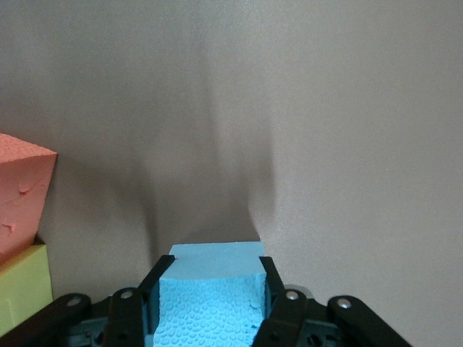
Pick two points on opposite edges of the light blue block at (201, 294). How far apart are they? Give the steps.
True size ≈ 4.9 cm
Edges: (160, 294), (264, 294)
Size in the image = 264 - 160 = 104 px
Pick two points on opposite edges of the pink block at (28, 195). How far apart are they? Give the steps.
True size ≈ 6.3 cm
Edges: (28, 143), (28, 246)
Size in the image = 246 - 143 = 103 px
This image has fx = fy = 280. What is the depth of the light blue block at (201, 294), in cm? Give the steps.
Depth = focal length · true size / size in the image = 280 · 4.9 / 104 = 13.2 cm
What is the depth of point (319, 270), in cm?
19.6
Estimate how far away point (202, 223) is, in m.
0.183
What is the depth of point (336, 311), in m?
0.105
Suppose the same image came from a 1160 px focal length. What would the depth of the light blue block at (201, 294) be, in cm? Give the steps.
Depth = focal length · true size / size in the image = 1160 · 4.9 / 104 = 54.7 cm
